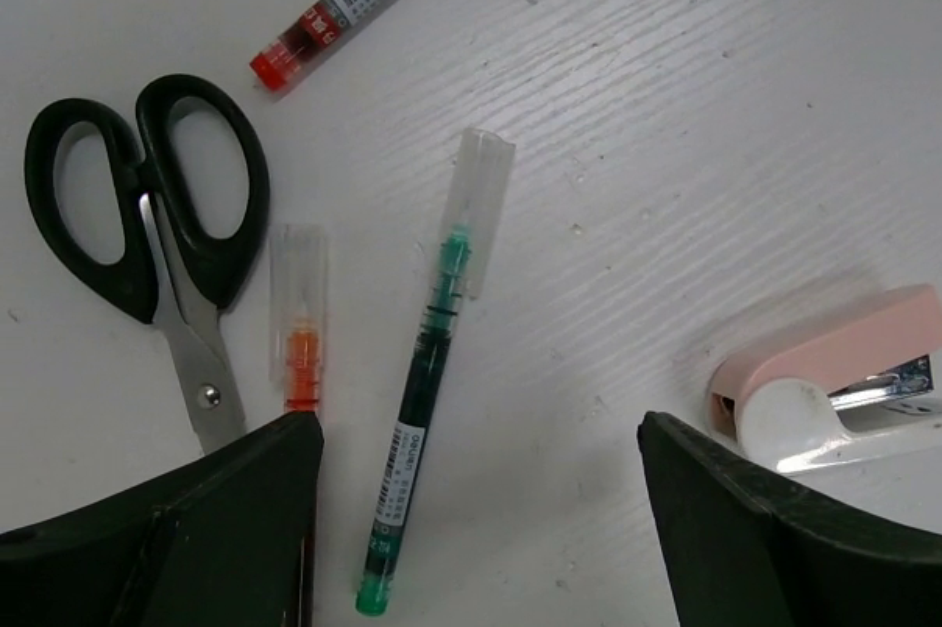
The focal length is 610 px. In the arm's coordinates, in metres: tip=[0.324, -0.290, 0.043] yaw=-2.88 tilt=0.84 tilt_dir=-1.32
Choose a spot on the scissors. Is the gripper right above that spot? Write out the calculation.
Scissors: pixel (206, 270)
Where the gripper would land: (482, 408)
Error right in the picture ≈ -0.076 m
Error up in the picture ≈ 0.040 m
Picture right, in the arm's axes = (cos(yaw), sin(yaw)) = (cos(-2.88), sin(-2.88)) = (-0.966, -0.259)
Picture up, in the arm's axes = (-sin(yaw), cos(yaw)) = (0.259, -0.966)
Move = error right * picture right + error up * picture up = -0.076 * (-0.966, -0.259) + 0.040 * (0.259, -0.966) = (0.084, -0.019) m
New position = tip + move = (0.324, -0.290) + (0.084, -0.019) = (0.408, -0.309) m
Length of the move = sqrt(0.084^2 + (-0.019)^2) = 0.086 m
Lined up (within 0.02 m)? 0.086 >= 0.02, so no
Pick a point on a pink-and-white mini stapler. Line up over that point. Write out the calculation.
Pink-and-white mini stapler: pixel (805, 400)
Where the gripper would land: (482, 408)
Error right in the picture ≈ 0.082 m
Error up in the picture ≈ 0.005 m
Picture right, in the arm's axes = (cos(yaw), sin(yaw)) = (cos(-2.88), sin(-2.88)) = (-0.966, -0.259)
Picture up, in the arm's axes = (-sin(yaw), cos(yaw)) = (0.259, -0.966)
Move = error right * picture right + error up * picture up = 0.082 * (-0.966, -0.259) + 0.005 * (0.259, -0.966) = (-0.078, -0.026) m
New position = tip + move = (0.324, -0.290) + (-0.078, -0.026) = (0.246, -0.316) m
Length of the move = sqrt((-0.078)^2 + (-0.026)^2) = 0.082 m
Lined up to begin with (within 0.02 m)? 0.082 >= 0.02, so no
